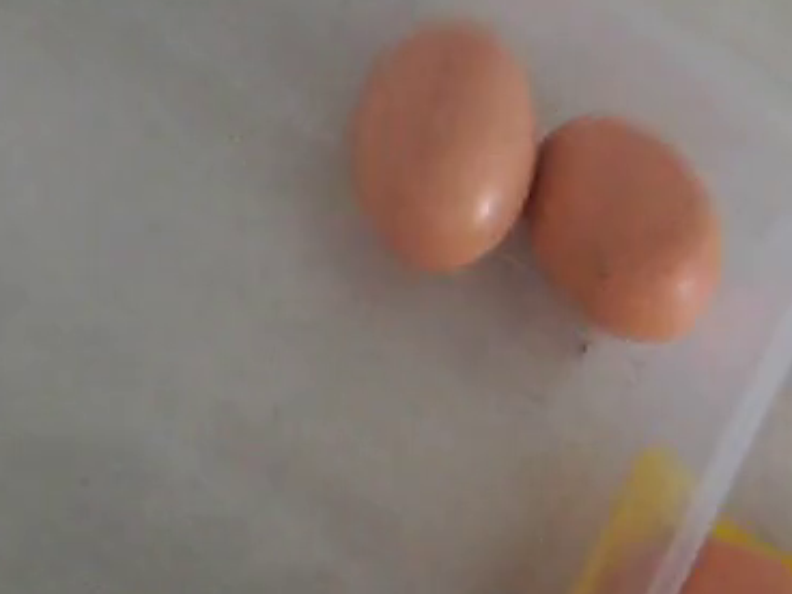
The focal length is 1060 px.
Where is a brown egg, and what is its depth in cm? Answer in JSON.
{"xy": [442, 128], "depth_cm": 22.4}
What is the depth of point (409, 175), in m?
0.224
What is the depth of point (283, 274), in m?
0.250
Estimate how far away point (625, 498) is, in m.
0.271
